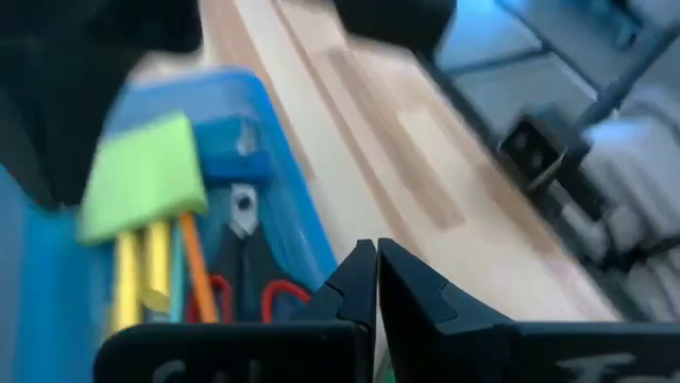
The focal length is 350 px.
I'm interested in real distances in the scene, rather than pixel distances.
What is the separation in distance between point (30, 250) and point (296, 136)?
190mm

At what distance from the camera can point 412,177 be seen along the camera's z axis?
0.873 ft

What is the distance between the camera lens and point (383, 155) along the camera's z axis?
275 millimetres

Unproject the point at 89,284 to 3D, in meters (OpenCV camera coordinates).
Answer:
(-0.152, 0.054, 0.204)

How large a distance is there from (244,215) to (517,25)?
87.76 inches

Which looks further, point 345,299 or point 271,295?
point 271,295

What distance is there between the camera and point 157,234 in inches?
8.24

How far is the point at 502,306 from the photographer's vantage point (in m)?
0.218

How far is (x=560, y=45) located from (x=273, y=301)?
2233 millimetres

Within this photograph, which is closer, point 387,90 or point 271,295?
point 271,295

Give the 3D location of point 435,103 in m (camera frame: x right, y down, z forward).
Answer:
(0.083, -0.082, 0.311)

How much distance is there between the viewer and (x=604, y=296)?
8.94 inches

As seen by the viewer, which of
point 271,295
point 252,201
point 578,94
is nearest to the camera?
point 271,295

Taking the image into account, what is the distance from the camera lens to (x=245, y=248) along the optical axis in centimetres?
21.6

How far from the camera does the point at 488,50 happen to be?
1.780m

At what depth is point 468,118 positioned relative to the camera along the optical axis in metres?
0.304

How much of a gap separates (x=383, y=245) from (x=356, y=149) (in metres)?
0.183

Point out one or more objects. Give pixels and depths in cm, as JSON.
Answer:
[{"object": "open case", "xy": [247, 160], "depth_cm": 24.4}]
